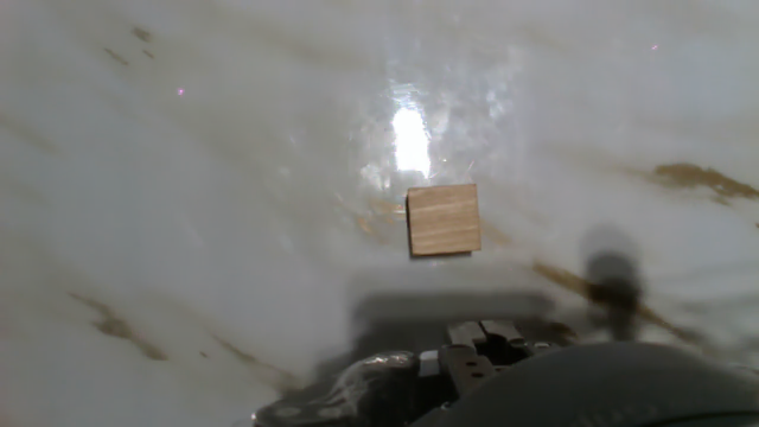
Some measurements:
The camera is 26 centimeters above the table.
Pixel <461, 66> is 0 centimeters above the table.
